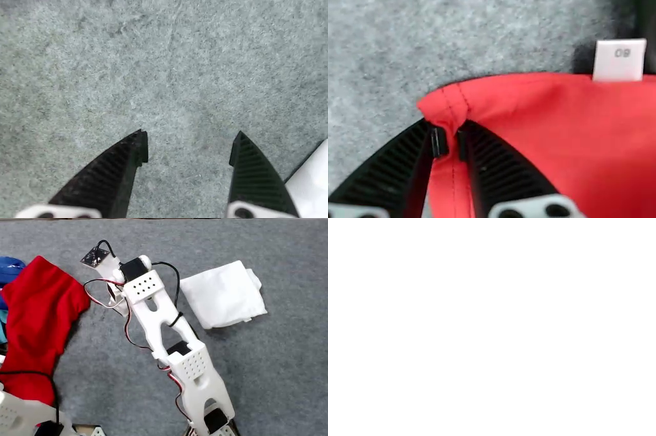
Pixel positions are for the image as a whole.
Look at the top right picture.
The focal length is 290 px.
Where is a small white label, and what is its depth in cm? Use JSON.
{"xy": [620, 59], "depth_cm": 10.1}
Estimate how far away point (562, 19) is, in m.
0.095
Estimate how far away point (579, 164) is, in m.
0.123
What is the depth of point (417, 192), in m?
0.095
